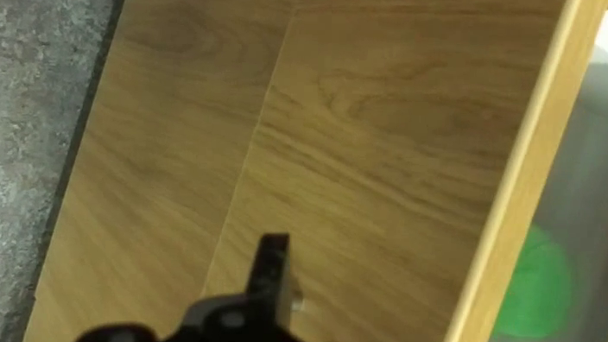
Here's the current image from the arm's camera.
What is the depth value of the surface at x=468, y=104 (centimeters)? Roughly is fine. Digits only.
20
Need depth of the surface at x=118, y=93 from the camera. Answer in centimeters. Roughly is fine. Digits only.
78
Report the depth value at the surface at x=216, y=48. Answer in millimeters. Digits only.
593
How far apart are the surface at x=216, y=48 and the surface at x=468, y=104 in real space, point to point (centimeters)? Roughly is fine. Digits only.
42
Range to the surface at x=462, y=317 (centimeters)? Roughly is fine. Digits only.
19
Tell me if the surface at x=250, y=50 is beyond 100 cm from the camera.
No
